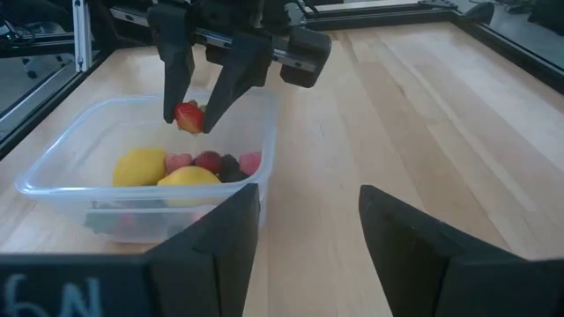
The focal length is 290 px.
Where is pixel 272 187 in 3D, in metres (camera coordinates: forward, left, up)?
(0.277, 0.010, -0.026)

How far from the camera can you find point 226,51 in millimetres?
228

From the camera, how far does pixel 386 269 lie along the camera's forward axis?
3.33 inches

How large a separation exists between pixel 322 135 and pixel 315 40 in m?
0.127

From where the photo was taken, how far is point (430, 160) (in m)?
0.287

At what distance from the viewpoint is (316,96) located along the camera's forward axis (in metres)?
0.396

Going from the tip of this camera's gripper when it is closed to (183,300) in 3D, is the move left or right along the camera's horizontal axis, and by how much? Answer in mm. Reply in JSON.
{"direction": "left", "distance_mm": 28}

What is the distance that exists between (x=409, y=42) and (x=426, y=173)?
1.106 feet

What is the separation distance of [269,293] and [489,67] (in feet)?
1.477

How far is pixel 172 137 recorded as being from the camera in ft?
0.923

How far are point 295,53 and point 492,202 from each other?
210mm

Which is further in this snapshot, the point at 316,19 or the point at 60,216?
the point at 316,19

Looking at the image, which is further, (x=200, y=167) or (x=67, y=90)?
(x=67, y=90)

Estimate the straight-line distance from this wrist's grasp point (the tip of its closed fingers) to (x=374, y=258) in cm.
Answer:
2.9

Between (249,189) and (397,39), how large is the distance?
0.532m

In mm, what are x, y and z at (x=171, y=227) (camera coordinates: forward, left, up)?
(205, 80, -49)

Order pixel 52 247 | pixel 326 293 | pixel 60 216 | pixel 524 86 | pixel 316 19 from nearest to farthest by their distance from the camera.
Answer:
pixel 326 293, pixel 52 247, pixel 60 216, pixel 524 86, pixel 316 19

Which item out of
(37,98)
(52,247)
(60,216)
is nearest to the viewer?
(52,247)

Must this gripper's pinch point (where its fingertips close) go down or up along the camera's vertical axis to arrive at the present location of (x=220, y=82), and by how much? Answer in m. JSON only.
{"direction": "up", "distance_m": 0.075}

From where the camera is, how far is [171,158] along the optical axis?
0.899ft

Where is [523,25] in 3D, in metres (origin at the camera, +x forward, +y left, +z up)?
(2.487, -2.108, 1.172)

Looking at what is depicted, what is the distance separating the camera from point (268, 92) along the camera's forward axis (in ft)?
0.817

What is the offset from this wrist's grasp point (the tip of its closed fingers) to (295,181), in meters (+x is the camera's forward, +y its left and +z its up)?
(0.170, -0.002, -0.003)

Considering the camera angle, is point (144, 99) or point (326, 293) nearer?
point (326, 293)

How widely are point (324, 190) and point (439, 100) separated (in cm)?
21.6

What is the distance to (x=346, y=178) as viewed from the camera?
0.277 meters

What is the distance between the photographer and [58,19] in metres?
0.561
